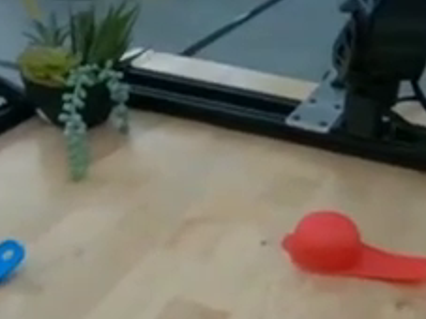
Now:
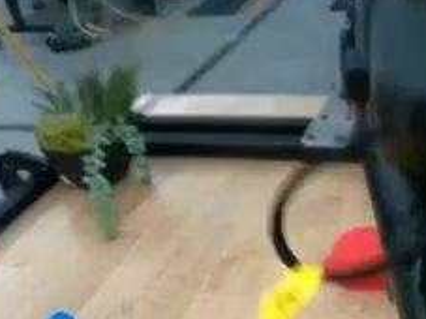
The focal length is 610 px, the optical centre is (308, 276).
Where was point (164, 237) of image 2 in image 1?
[130, 188]
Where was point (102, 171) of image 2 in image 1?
[80, 111]
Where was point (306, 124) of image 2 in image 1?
[294, 105]
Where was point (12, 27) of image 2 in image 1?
out of view
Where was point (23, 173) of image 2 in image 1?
out of view
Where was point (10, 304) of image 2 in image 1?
out of view
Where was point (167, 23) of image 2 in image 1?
out of view
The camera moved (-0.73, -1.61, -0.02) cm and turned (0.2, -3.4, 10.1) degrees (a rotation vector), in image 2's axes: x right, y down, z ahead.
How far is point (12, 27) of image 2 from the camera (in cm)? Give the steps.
Match in image 1: out of view, so can't triangulate
Estimated depth ≈ 447.8 cm
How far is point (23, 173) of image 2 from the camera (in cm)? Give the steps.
Match in image 1: out of view, so can't triangulate
Estimated depth ≈ 70.2 cm
